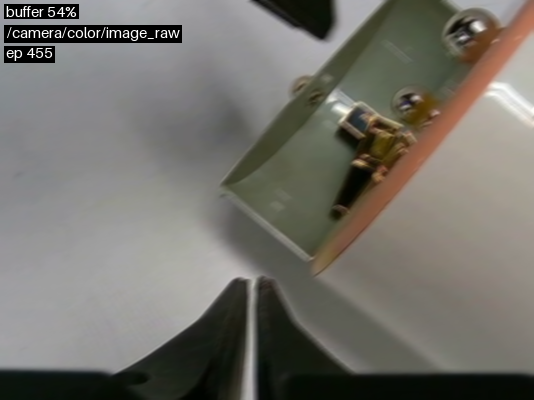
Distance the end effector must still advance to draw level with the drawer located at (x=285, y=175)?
20.7 cm
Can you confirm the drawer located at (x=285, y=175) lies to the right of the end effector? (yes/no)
yes
